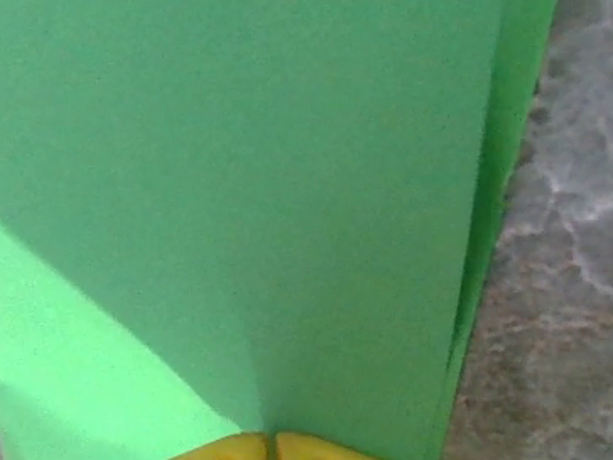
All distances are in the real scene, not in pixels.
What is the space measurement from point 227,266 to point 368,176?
0.03 m

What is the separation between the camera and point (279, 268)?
3.11 inches

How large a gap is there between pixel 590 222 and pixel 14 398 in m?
0.13

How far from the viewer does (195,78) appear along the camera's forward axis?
76 millimetres

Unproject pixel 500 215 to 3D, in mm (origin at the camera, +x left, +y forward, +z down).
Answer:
(-18, 63, -1)

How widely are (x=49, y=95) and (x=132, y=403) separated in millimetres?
53

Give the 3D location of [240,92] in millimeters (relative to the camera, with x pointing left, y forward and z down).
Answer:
(7, 73, -15)

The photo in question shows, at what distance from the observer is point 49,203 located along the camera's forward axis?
0.345 ft

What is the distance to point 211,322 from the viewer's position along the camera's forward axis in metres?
0.09

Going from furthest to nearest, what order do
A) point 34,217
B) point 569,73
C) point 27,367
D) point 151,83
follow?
1. point 27,367
2. point 34,217
3. point 151,83
4. point 569,73

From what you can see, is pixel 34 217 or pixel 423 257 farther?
pixel 34 217

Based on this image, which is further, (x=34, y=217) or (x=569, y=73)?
(x=34, y=217)

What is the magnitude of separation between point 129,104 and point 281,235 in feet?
0.09

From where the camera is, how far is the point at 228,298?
8.6 centimetres

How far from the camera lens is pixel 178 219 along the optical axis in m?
0.09

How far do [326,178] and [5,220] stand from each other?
72mm

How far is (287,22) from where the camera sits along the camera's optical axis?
6.6 cm

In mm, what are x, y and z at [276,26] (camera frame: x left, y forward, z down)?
(3, 67, -21)

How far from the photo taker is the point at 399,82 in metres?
0.06

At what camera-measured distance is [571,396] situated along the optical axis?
2.48 inches

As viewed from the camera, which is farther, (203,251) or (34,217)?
(34,217)

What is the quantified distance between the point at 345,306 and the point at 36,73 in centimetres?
5.7

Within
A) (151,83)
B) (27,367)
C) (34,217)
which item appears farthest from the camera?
(27,367)
